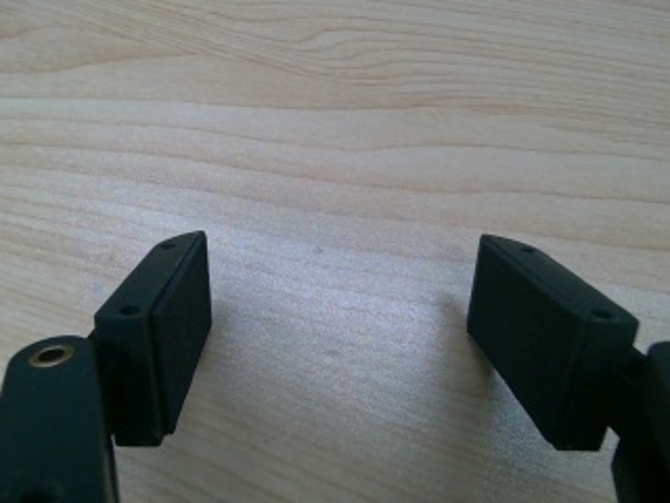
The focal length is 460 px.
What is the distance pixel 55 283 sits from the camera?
0.345 feet

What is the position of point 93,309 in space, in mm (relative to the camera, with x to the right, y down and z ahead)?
(-57, 14, 103)

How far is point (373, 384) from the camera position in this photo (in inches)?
3.90

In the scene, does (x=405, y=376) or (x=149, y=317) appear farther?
(x=405, y=376)

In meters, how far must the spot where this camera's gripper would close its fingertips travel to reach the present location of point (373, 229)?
0.016

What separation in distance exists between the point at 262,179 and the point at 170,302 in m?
0.062

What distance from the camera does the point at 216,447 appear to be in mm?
90

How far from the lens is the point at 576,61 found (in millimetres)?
156

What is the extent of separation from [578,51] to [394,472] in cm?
14.9

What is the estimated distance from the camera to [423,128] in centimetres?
13.7

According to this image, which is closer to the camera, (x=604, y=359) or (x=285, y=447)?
(x=604, y=359)

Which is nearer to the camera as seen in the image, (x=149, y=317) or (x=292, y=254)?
(x=149, y=317)

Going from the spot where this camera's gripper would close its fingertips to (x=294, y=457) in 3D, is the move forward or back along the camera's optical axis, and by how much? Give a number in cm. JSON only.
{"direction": "back", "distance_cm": 2.2}

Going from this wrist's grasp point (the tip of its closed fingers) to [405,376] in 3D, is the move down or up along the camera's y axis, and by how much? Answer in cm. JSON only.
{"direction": "down", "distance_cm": 2.1}

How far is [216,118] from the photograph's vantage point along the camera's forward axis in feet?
0.441

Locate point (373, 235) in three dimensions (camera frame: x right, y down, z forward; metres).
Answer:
(0.010, -0.004, 0.118)

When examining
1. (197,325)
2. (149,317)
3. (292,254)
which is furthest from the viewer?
(292,254)

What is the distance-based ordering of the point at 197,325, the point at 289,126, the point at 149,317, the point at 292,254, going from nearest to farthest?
1. the point at 149,317
2. the point at 197,325
3. the point at 292,254
4. the point at 289,126

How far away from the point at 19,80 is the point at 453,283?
0.478 ft

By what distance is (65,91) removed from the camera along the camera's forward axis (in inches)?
5.37

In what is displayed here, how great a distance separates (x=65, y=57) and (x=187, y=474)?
136 millimetres

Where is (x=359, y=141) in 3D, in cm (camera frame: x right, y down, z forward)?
(0.7, -3.2, 13.3)

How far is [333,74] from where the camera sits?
0.147 metres

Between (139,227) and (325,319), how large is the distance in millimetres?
54

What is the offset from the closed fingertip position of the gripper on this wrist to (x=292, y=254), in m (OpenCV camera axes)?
(-0.012, -0.006, 0.001)

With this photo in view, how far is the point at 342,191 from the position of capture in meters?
0.124

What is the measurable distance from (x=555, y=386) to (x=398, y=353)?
3.7 centimetres
